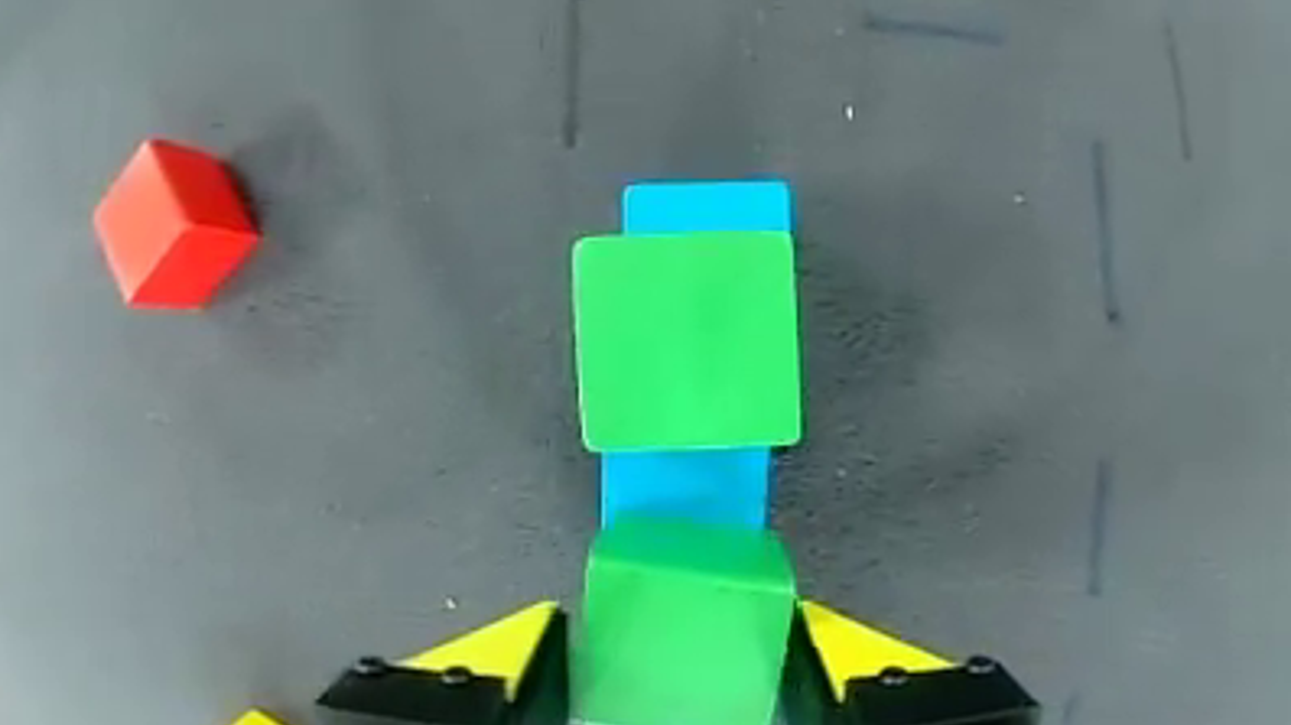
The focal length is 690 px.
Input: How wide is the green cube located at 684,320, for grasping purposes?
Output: roughly 30mm
